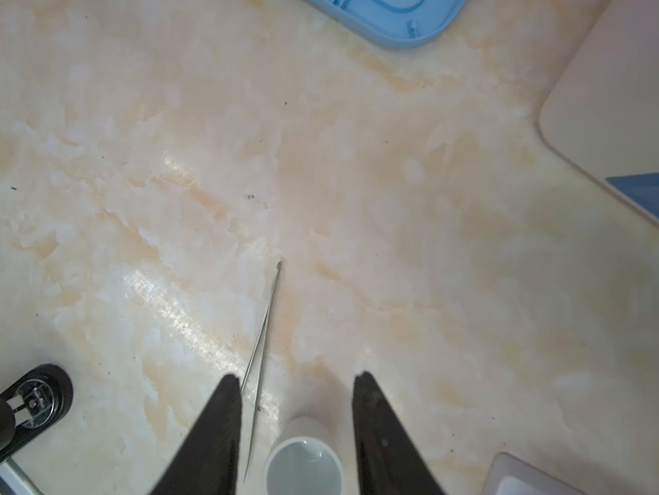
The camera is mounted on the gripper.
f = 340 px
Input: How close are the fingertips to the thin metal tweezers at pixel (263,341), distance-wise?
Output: 13.9 cm
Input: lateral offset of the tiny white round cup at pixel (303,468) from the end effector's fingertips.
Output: right by 0.8 cm
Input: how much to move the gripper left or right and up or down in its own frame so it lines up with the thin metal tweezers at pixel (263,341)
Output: left by 1.9 cm, down by 9.3 cm
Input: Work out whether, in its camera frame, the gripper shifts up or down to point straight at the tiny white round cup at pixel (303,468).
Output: down
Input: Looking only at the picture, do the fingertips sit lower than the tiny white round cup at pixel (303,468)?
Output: no
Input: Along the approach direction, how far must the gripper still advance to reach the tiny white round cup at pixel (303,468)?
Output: 5.7 cm
